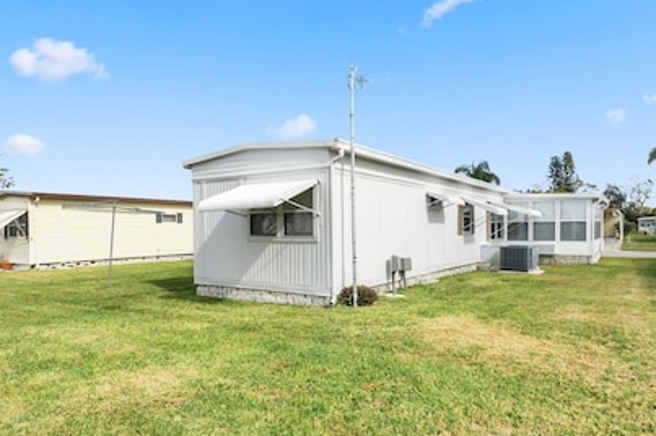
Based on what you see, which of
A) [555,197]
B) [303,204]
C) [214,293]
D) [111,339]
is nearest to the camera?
[111,339]

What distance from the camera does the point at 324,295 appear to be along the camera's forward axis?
351 inches

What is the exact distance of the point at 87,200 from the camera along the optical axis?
68.8 feet

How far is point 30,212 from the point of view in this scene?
63.8 ft

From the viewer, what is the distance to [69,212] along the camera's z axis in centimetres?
2060

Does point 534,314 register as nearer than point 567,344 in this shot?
No

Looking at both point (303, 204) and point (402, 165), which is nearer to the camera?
point (303, 204)

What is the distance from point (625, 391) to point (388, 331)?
339cm

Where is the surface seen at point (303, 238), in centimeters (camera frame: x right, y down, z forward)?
(-46, 43, 922)

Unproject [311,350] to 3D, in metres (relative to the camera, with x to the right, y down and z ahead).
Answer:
(-0.19, 1.76, 5.89)

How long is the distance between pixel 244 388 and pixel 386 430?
67.3 inches

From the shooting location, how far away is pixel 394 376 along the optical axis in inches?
187

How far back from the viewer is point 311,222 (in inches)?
360

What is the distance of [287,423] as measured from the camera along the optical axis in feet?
12.2

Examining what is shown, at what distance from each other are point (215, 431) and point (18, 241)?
20362 mm

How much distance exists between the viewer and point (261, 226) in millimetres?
9981

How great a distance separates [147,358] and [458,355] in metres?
3.94

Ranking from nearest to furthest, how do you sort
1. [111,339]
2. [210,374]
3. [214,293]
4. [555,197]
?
[210,374] → [111,339] → [214,293] → [555,197]

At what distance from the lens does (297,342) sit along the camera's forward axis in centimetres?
633

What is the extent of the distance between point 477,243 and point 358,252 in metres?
8.00

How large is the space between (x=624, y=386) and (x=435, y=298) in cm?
550

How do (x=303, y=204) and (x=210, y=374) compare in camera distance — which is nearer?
(x=210, y=374)

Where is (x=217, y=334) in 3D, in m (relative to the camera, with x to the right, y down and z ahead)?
(-1.67, 1.81, 7.02)
